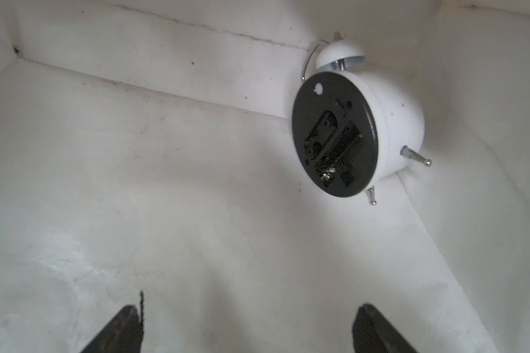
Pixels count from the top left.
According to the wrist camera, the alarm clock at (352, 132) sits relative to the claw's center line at 18 millimeters up.
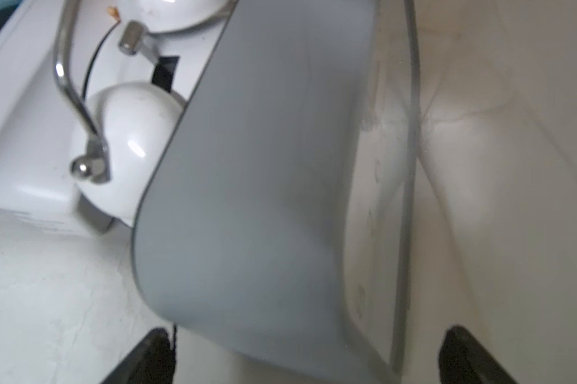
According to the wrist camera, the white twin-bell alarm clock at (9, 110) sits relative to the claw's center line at 51 millimeters up.
